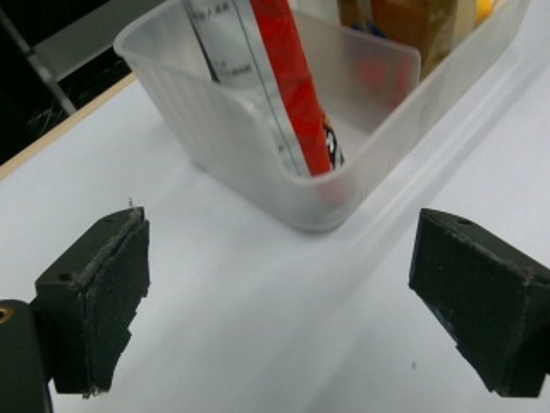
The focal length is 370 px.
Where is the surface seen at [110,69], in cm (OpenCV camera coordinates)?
(-84.2, -70.2, 185.1)

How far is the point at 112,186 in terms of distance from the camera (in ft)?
0.862

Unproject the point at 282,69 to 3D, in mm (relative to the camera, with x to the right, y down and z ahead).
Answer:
(3, -49, 134)

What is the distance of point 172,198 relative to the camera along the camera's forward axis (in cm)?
24.3

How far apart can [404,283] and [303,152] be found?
77 millimetres

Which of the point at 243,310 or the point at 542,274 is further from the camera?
the point at 243,310

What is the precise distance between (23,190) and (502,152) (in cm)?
33.5

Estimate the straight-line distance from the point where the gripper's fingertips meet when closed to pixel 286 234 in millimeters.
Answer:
93

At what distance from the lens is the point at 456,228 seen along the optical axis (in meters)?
0.087

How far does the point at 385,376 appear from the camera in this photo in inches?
6.08

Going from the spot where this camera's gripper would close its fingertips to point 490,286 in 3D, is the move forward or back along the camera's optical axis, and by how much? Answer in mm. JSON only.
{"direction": "back", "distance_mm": 38}

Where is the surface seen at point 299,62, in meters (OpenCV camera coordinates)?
(0.009, -0.052, 0.136)

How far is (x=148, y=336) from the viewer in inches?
7.26

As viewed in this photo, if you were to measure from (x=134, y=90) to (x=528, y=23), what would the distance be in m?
0.322

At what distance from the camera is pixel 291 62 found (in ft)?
0.438

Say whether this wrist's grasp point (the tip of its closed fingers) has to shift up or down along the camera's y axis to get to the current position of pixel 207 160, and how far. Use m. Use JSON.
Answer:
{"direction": "up", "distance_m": 0.035}

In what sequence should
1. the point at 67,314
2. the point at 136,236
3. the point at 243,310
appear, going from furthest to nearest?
the point at 243,310
the point at 136,236
the point at 67,314

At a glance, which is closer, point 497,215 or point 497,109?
point 497,215

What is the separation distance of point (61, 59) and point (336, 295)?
5.286 feet

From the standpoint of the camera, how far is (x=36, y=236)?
0.247 meters

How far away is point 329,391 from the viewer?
0.155 metres

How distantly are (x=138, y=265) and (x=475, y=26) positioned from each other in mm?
219

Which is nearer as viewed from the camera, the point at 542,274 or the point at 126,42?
the point at 542,274

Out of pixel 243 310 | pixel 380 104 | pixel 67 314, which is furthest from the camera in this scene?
pixel 380 104

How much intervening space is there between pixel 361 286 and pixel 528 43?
0.717 feet

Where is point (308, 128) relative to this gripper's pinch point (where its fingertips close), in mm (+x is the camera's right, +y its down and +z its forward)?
(12, -40, 41)

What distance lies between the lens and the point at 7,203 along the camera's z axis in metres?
0.277
